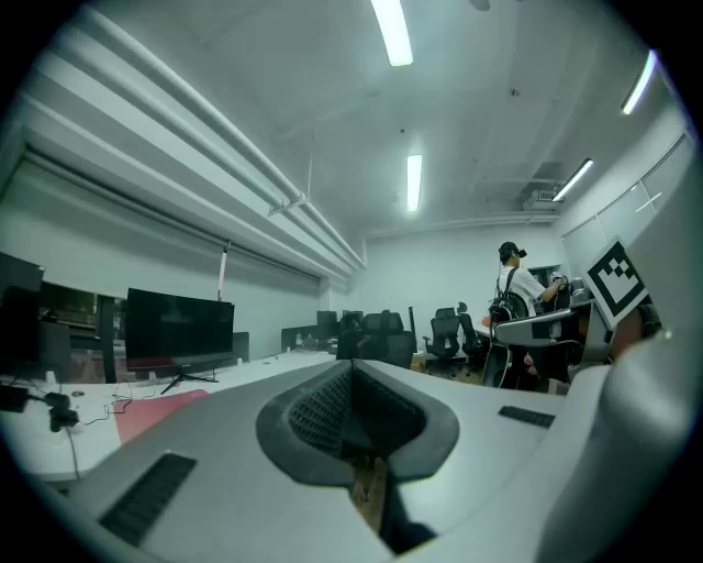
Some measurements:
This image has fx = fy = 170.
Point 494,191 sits 2.75 m from the camera.
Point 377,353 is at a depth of 1.23 m.
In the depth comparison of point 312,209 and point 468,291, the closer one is point 312,209.
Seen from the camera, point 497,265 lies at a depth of 2.87 m.
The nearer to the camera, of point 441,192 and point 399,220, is point 441,192.
